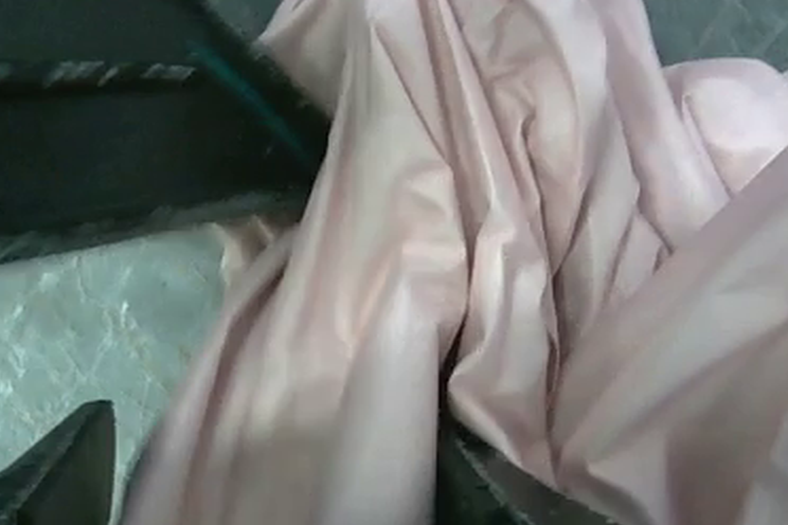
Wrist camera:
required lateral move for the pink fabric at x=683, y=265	right
